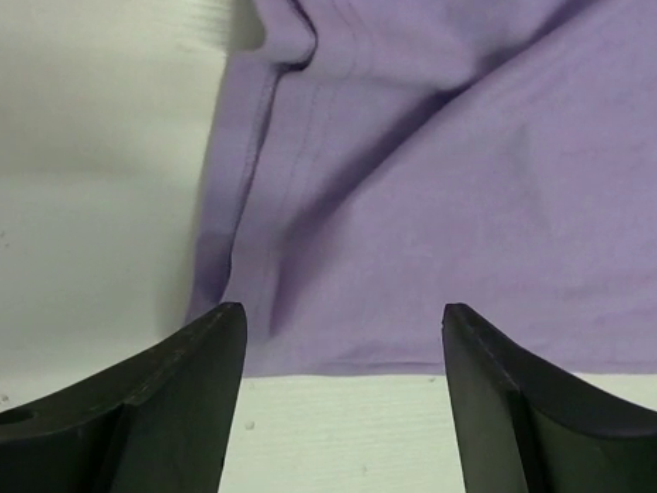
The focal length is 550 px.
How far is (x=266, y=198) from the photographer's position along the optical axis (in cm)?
19.6

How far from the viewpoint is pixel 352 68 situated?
16.8 cm

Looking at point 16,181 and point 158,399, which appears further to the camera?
point 16,181

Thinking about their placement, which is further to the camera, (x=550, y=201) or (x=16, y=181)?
(x=550, y=201)

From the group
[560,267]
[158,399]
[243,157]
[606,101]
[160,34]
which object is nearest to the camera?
[158,399]

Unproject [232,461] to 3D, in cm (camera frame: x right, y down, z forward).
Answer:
(-4.2, 9.3, 24.1)

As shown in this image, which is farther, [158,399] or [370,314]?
[370,314]

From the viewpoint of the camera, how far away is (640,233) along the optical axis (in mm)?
253

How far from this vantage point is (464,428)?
11.7 cm

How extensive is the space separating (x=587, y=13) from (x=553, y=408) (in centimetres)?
17.6

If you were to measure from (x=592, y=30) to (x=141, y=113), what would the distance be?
16.5 cm

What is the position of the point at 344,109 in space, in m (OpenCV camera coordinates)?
(0.006, -0.047, 0.191)

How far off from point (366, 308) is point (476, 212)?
0.06m

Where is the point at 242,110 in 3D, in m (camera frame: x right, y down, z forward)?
(-0.028, -0.044, 0.182)

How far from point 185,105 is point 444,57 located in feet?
0.29

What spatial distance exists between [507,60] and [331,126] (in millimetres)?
69

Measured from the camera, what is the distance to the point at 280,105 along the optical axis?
0.18m

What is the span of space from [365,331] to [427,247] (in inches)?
1.73

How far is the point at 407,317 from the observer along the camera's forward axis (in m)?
0.23

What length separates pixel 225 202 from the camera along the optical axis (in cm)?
19.3

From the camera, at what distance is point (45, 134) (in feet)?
0.56

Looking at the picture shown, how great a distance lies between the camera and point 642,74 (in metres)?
0.22

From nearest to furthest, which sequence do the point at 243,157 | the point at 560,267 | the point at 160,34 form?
the point at 160,34 < the point at 243,157 < the point at 560,267
